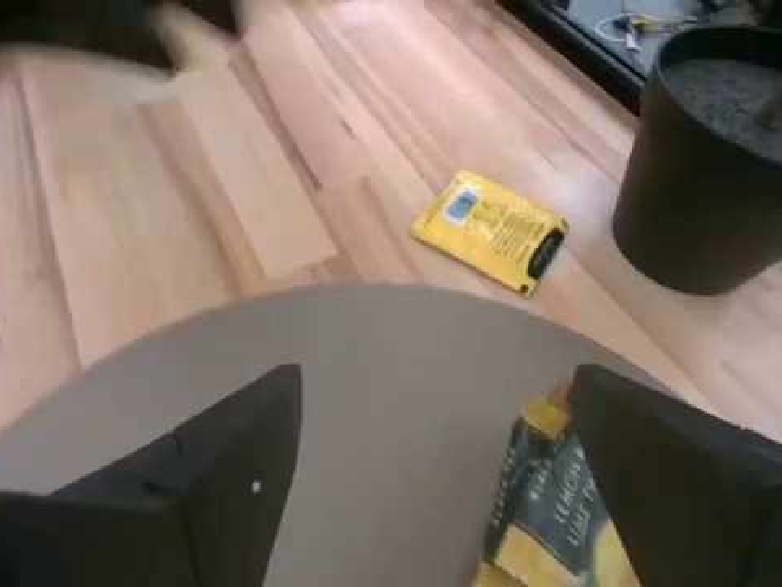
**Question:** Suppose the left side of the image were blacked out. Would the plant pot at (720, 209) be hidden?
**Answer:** no

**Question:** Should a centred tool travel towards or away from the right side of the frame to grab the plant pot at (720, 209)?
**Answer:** towards

